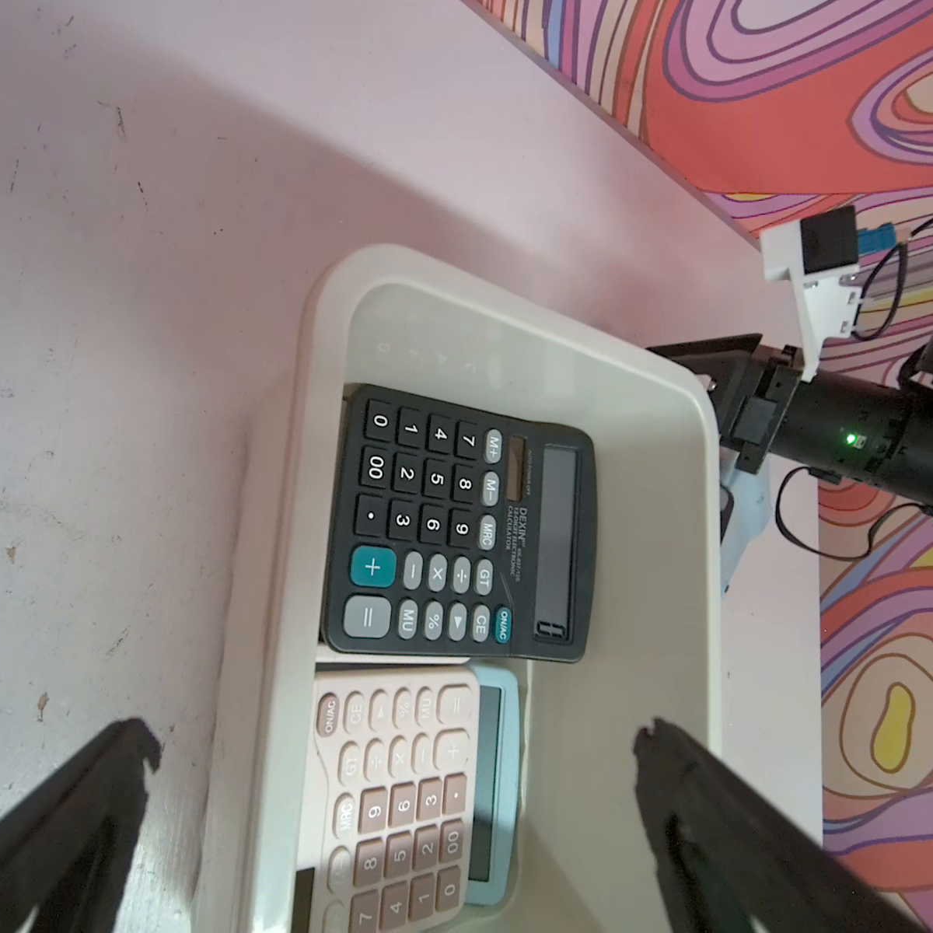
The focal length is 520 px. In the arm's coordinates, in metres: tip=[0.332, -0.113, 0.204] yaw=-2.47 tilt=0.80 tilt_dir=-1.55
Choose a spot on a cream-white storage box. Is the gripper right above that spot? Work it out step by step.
Cream-white storage box: pixel (277, 613)
Spot straight below the gripper: (293, 690)
Gap right in the image ≈ -0.003 m
Gap up in the image ≈ 0.018 m
Image right, in the arm's axes = (cos(yaw), sin(yaw)) = (cos(-2.47), sin(-2.47)) = (-0.783, -0.622)
Image up, in the arm's axes = (-sin(yaw), cos(yaw)) = (0.622, -0.783)
Move = gap right * image right + gap up * image up = -0.003 * (-0.783, -0.622) + 0.018 * (0.622, -0.783) = (0.014, -0.012) m
Target = tip + move = (0.332, -0.113) + (0.014, -0.012) = (0.346, -0.125) m
Distance to move = sqrt(0.014^2 + (-0.012)^2) = 0.018 m
Lined up (within 0.02 m)? 0.018 < 0.02, so yes
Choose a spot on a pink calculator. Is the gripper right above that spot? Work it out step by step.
Pink calculator: pixel (398, 801)
Spot straight below the gripper: (293, 690)
Gap right in the image ≈ 0.099 m
Gap up in the image ≈ -0.085 m
Image right, in the arm's axes = (cos(yaw), sin(yaw)) = (cos(-2.47), sin(-2.47)) = (-0.783, -0.622)
Image up, in the arm's axes = (-sin(yaw), cos(yaw)) = (0.622, -0.783)
Move = gap right * image right + gap up * image up = 0.099 * (-0.783, -0.622) + (-0.085) * (0.622, -0.783) = (-0.130, 0.005) m
Target = tip + move = (0.332, -0.113) + (-0.130, 0.005) = (0.202, -0.108) m
Distance to move = sqrt((-0.130)^2 + 0.005^2) = 0.130 m
Lined up (within 0.02 m)? 0.130 >= 0.02, so no
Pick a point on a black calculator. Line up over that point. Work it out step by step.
Black calculator: pixel (454, 518)
Spot straight below the gripper: (293, 690)
Gap right in the image ≈ 0.115 m
Gap up in the image ≈ 0.045 m
Image right, in the arm's axes = (cos(yaw), sin(yaw)) = (cos(-2.47), sin(-2.47)) = (-0.783, -0.622)
Image up, in the arm's axes = (-sin(yaw), cos(yaw)) = (0.622, -0.783)
Move = gap right * image right + gap up * image up = 0.115 * (-0.783, -0.622) + 0.045 * (0.622, -0.783) = (-0.062, -0.107) m
Target = tip + move = (0.332, -0.113) + (-0.062, -0.107) = (0.270, -0.220) m
Distance to move = sqrt((-0.062)^2 + (-0.107)^2) = 0.124 m
Already lined up (within 0.02 m)? 0.124 >= 0.02, so no
